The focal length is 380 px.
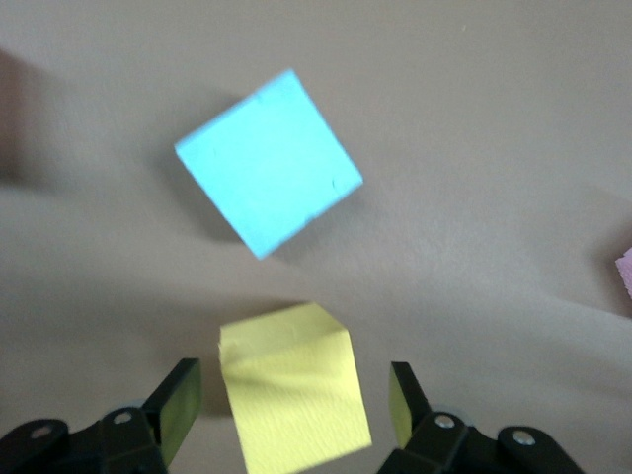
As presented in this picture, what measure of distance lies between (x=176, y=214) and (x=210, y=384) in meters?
0.10

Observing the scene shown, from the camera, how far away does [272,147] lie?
16.6cm

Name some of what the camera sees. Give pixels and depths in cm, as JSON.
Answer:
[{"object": "loose yellow block", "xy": [296, 394], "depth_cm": 17.5}, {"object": "light blue block", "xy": [270, 163], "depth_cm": 16.6}]

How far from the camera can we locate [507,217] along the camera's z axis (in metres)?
0.27

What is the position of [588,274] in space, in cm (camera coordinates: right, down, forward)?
(20.5, 2.5, 29.0)

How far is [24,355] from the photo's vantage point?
201 mm

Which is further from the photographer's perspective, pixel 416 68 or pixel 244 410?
pixel 416 68

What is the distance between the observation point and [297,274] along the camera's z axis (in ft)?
0.77

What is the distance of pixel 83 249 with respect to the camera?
204mm

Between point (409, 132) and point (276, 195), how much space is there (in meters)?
0.12

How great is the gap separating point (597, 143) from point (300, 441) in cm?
29.1

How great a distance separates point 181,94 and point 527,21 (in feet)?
0.77

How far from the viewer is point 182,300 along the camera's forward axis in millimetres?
219

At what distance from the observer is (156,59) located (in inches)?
8.08

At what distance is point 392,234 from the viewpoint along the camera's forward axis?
0.25m

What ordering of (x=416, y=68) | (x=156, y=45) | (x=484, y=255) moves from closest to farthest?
(x=156, y=45)
(x=416, y=68)
(x=484, y=255)

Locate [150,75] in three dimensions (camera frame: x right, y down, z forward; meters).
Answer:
(-0.091, -0.090, 0.205)

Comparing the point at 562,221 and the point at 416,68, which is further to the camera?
the point at 562,221
